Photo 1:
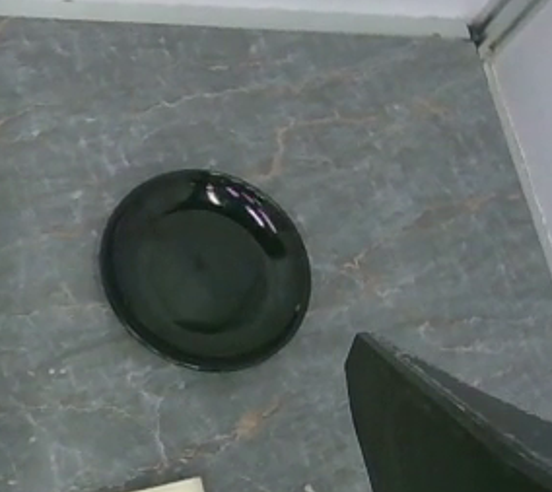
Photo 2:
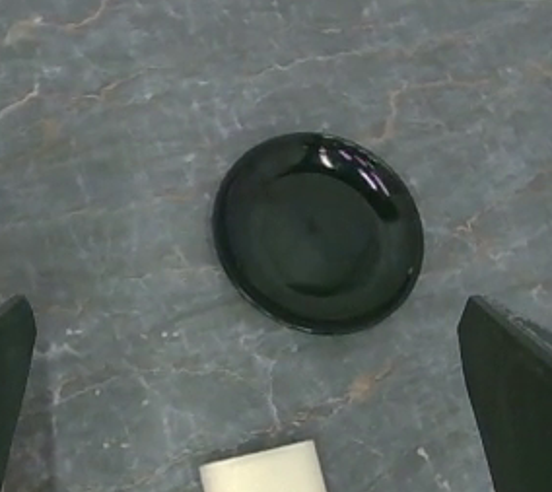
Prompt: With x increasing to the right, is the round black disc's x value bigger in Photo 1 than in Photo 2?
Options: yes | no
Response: no

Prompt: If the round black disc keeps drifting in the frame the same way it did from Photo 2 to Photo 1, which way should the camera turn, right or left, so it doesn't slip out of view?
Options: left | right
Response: left

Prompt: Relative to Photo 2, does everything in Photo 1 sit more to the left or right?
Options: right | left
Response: left

